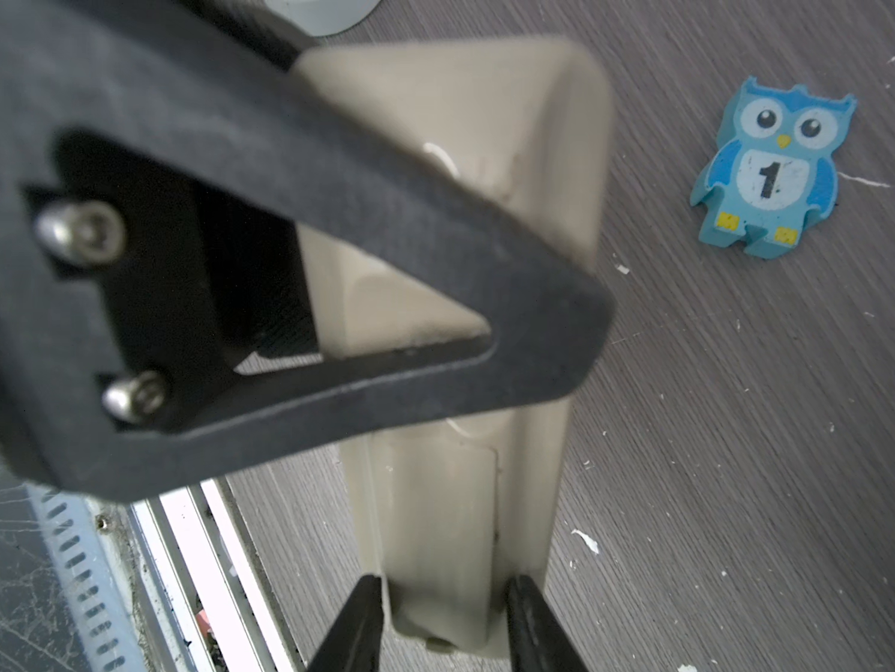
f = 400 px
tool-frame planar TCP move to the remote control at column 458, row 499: Right by 0.1 inches, then up by 1.3 inches.
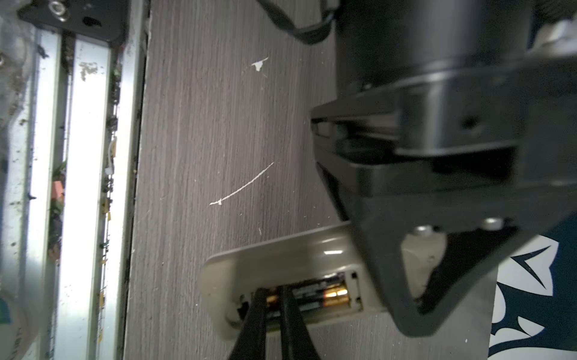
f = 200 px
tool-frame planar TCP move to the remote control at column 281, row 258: Right by 0.1 inches, then up by 0.6 inches.
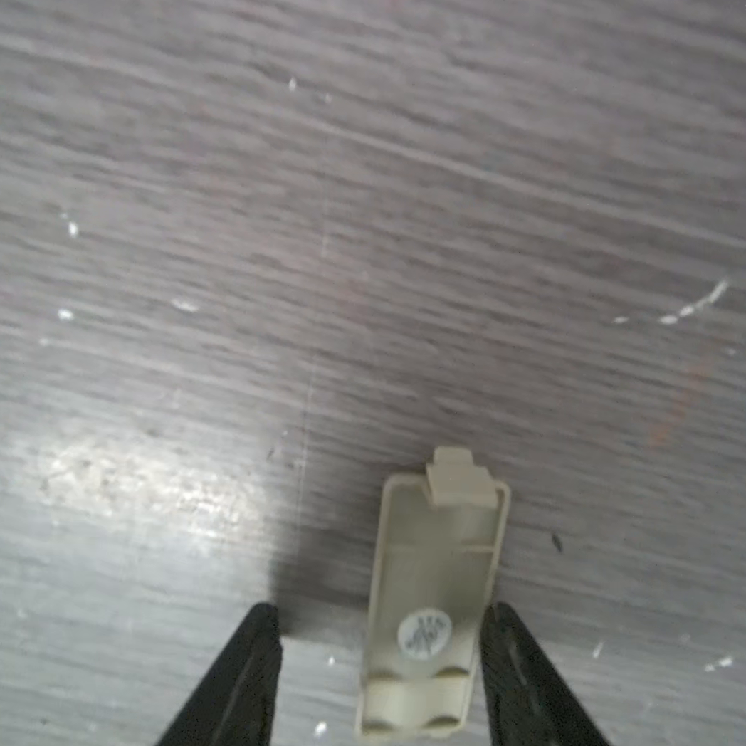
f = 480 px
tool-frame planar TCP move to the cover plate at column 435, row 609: Right by 0.4 inches, then up by 0.1 inches.
